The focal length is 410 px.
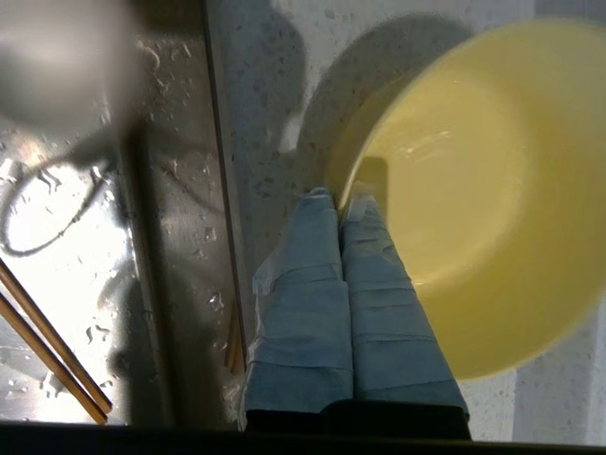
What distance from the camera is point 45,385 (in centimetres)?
32.4

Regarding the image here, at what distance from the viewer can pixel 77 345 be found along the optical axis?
32.8 centimetres

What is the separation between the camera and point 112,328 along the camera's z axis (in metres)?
0.335

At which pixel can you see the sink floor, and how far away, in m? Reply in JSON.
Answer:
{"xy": [47, 222], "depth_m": 0.306}

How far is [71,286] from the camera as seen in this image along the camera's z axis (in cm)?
32.0

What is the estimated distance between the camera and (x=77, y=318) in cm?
32.5

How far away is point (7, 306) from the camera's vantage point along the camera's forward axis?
306 mm

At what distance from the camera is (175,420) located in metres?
0.363

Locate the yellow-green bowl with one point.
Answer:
(507, 201)
